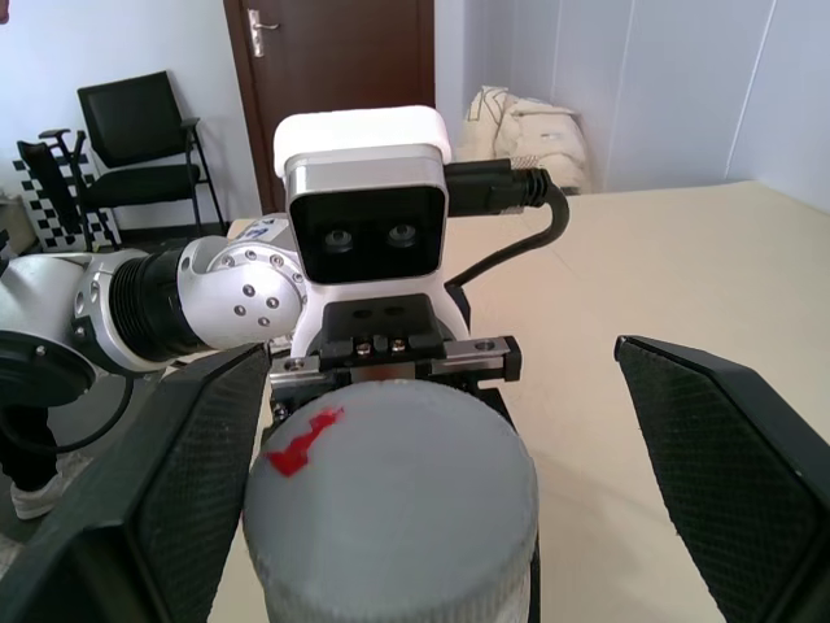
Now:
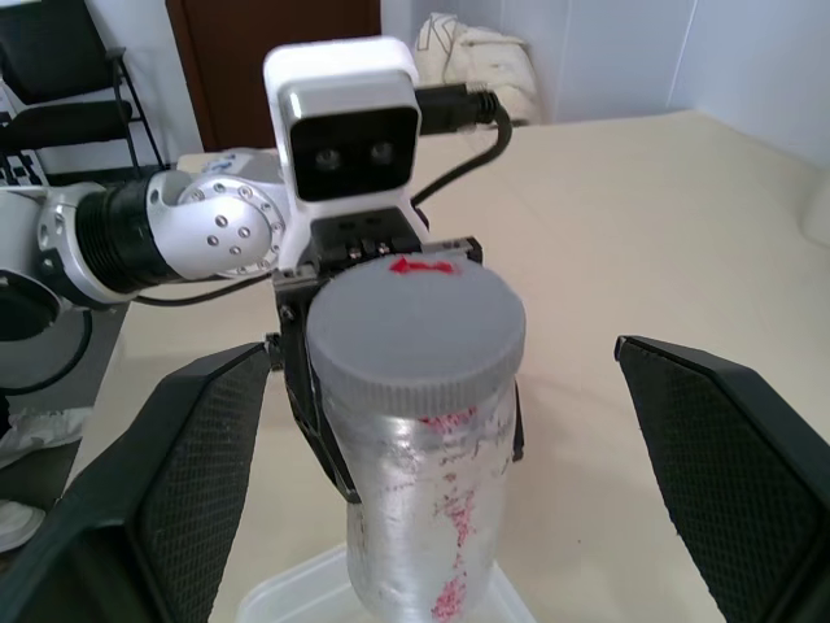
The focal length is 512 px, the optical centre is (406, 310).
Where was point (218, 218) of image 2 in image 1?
[246, 287]
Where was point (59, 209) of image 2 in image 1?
[96, 277]
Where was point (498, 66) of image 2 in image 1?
[548, 136]
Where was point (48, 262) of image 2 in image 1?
[80, 330]
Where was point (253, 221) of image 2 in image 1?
[282, 291]
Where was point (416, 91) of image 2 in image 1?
[448, 167]
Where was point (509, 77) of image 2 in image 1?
[559, 145]
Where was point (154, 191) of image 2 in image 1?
[186, 258]
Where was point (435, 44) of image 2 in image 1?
[485, 115]
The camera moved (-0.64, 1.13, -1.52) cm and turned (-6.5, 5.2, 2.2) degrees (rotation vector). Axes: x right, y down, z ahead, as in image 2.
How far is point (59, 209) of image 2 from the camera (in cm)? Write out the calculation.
Same point in image 1: (96, 277)
Lens distortion: small
Corrected for the turn = (96, 277) rotated by (6.5, -5.2, -2.2) degrees = (22, 228)
Disparity in x = 22 - 59 = -37 px
Pixels from centre = 22 - 406 = -384 px
Depth = (focal length · move right - pixels from centre · move ahead) / disparity = (512 · (-0.64) - (-384) · (-1.52)) / (-37) = (-327.68 - 583.68) / (-37) = -911.36 / (-37) = 24.6 cm
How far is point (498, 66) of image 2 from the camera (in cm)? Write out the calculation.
Same point in image 1: (548, 136)
Lens distortion: small
Corrected for the turn = (548, 136) rotated by (6.5, -5.2, -2.2) degrees = (496, 68)
Disparity in x = 496 - 498 = -2 px, too small to triangulate
Estimated depth ≈ 107.3 cm
